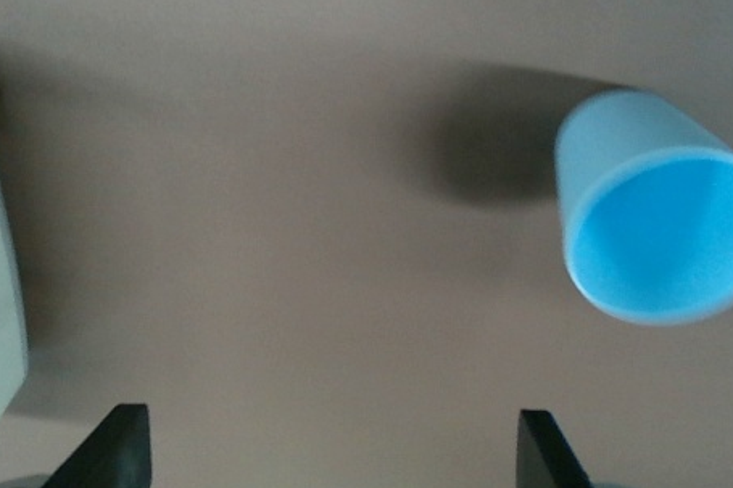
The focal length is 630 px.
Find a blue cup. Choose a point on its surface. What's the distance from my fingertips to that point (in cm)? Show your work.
Where the fingertips would meet: at (334, 442), depth: about 16.4 cm
Blue cup: at (675, 224), depth: about 28.1 cm
Ahead = object depth - fingertip depth = 28.1 - 16.4 = 11.7 cm
Right of the fingertips: about 14.7 cm
Down from the fingertips: about -5.4 cm
Distance = sqrt(ahead^2 + right^2 + down^2) = sqrt(11.7^2 + 14.7^2 + (-5.4)^2) = 19.5 cm
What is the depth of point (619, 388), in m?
0.395
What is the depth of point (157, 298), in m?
0.373
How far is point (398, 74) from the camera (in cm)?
28.9
